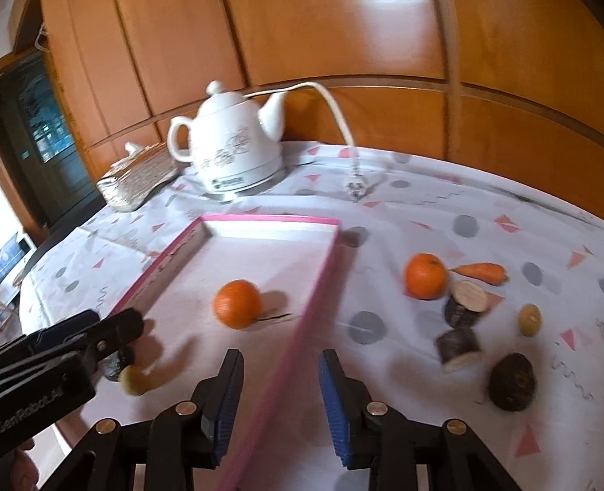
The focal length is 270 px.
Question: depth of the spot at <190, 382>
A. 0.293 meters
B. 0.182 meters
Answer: B.

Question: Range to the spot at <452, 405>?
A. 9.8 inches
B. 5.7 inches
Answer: B.

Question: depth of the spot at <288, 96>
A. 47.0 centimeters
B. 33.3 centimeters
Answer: A.

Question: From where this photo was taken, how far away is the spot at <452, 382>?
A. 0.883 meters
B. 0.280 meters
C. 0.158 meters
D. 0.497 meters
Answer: C.

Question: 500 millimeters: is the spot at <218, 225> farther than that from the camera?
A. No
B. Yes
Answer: A.

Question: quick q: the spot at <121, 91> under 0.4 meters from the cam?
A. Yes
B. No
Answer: B.

